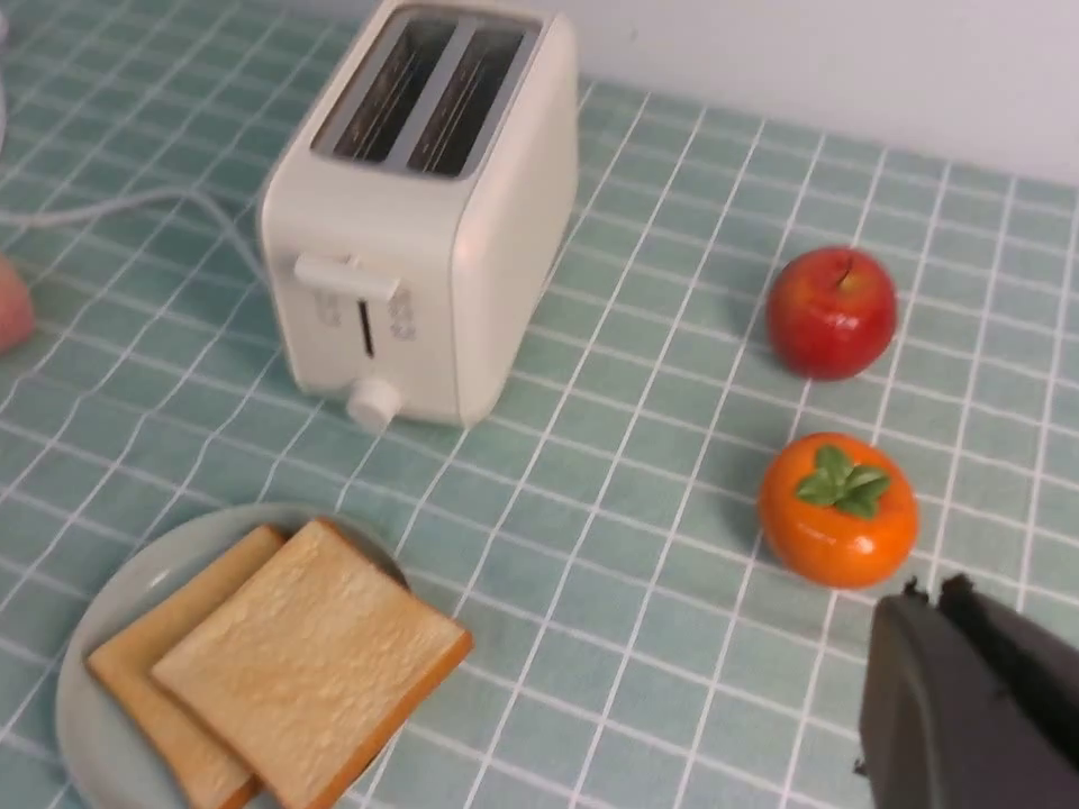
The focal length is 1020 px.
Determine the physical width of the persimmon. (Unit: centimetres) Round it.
8 cm
